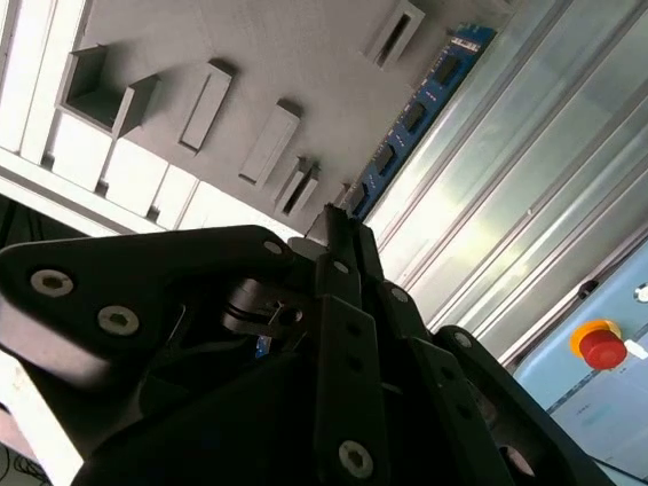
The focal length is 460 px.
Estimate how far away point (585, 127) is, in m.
0.294
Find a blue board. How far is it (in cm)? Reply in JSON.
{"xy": [621, 412], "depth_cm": 38.4}
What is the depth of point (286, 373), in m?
0.086
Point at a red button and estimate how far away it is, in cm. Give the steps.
Location: (602, 349)
Opposite edges: (594, 332), (613, 368)
Span in the image = sqrt((613 - 594)**2 + (368 - 332)**2) = 41 px
Real span ~ 3.0 cm
Depth = focal length * real span / span in the image = 460 * 3.0 / 41 = 33.7 cm
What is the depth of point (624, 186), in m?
0.314
